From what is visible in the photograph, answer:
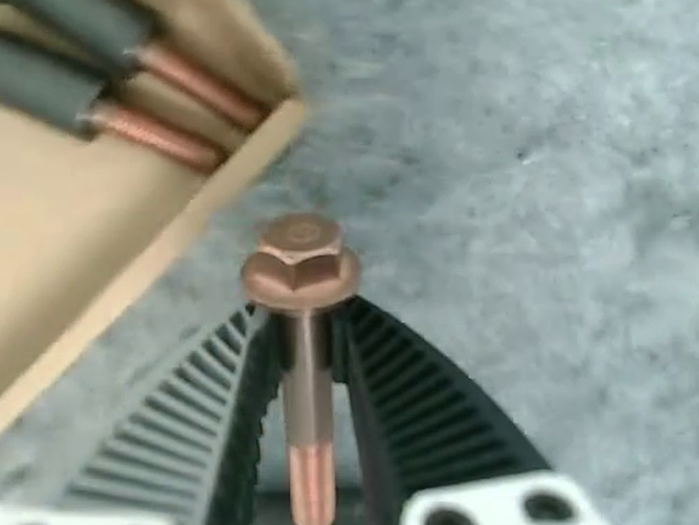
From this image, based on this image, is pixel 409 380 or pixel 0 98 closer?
pixel 409 380

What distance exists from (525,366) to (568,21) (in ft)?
0.312

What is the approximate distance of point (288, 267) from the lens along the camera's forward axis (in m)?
0.107

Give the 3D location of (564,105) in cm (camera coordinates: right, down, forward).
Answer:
(5.8, -4.2, 16.8)

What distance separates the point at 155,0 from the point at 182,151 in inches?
1.53

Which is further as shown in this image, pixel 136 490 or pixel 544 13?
pixel 544 13

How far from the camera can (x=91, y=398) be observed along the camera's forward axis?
0.183 metres

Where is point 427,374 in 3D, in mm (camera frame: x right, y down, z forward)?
(12, 17, 96)

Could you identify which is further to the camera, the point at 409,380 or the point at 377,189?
the point at 377,189

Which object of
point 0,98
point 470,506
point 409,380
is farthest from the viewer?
point 0,98

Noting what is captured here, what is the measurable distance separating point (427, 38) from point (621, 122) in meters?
0.057

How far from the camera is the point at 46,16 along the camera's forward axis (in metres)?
0.151

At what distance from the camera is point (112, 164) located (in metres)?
0.167

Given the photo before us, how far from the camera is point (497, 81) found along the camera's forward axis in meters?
0.166

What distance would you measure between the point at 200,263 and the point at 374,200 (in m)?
0.051

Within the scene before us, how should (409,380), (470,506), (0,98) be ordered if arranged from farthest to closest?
(0,98) > (409,380) > (470,506)

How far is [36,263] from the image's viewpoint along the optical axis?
0.173 metres

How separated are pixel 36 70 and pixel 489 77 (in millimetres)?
113

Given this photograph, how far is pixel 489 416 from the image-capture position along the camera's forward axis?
0.087 meters

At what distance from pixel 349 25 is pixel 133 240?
0.081 m

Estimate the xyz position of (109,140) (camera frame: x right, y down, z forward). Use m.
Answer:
(-0.063, -0.032, 0.166)

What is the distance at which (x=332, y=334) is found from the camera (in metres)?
0.117

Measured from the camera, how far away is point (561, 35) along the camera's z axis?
0.538 ft
